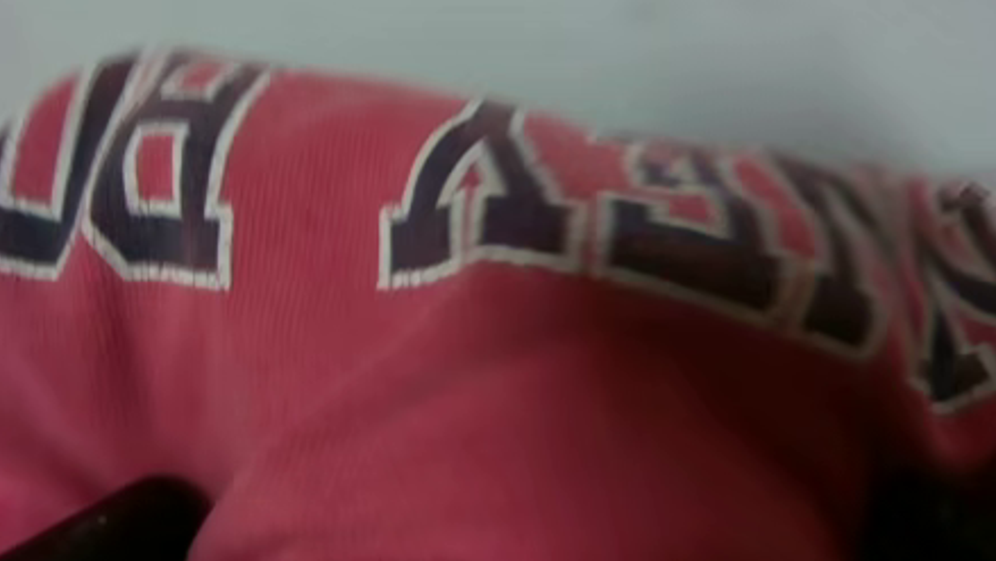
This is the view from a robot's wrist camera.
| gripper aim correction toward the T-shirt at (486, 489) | Left: 0.3 centimeters; up: 2.1 centimeters |
